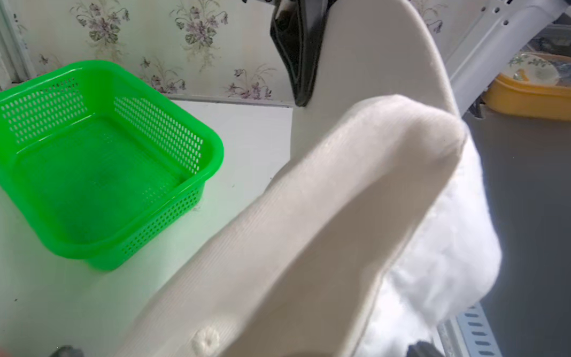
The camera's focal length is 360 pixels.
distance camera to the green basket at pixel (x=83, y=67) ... 61.8 cm
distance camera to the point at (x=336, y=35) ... 19.4 cm
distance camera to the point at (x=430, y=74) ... 12.7 cm
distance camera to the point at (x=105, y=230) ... 51.3 cm
